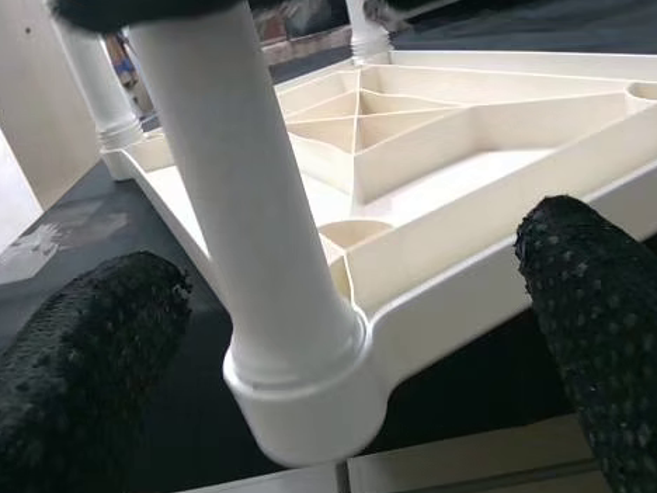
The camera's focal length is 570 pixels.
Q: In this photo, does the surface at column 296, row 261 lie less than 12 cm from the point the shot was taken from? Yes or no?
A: No.
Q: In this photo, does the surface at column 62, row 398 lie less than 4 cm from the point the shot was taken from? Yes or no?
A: No.
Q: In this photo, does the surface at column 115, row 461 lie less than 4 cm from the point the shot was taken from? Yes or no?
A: No.
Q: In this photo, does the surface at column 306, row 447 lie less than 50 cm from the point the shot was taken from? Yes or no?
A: Yes.
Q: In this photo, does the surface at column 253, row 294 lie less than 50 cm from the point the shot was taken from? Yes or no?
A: Yes.
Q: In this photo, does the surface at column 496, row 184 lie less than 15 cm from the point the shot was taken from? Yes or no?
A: No.
